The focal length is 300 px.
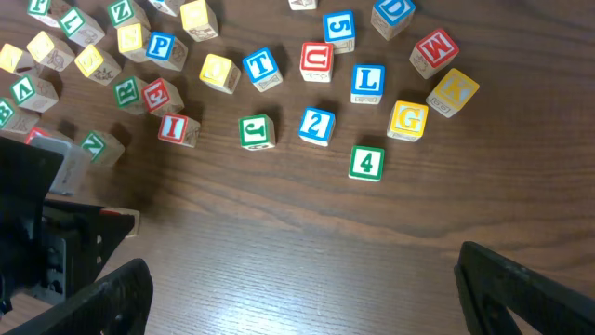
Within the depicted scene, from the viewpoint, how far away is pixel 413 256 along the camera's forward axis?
0.30 metres

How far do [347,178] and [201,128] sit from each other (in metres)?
0.18

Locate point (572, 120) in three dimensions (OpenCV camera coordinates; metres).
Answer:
(0.267, -0.044, 0.287)

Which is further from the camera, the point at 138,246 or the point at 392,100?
the point at 138,246

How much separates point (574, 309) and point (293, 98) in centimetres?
30.2

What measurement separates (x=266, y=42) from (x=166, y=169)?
0.19m

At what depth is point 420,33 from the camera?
319 mm

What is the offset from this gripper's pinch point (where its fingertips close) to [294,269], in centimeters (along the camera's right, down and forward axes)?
(0.0, 7.4, 22.4)

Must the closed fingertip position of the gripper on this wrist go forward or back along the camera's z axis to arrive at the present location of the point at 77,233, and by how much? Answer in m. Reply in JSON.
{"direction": "forward", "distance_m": 0.146}

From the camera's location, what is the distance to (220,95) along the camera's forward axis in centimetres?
35.0

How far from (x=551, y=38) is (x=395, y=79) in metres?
0.15

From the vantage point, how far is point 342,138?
1.058ft

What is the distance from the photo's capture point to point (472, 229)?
293 millimetres

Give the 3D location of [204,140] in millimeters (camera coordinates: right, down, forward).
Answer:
(-104, -29, 349)

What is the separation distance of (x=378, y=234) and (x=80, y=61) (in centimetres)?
39.2

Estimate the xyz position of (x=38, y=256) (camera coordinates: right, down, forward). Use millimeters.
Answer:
(-203, 72, 237)

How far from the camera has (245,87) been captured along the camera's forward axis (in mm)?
346

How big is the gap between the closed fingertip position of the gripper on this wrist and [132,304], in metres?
0.05

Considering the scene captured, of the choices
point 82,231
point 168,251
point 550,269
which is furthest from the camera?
point 168,251

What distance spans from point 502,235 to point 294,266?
0.21 m

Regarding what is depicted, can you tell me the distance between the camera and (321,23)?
33.8 cm

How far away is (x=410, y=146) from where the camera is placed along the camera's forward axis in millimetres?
310

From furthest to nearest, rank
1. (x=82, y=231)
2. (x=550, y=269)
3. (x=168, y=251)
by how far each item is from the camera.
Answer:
(x=168, y=251) → (x=550, y=269) → (x=82, y=231)

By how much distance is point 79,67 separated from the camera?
35.2 centimetres

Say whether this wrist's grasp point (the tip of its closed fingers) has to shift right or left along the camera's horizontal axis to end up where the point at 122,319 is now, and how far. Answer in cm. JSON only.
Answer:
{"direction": "left", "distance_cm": 4.8}
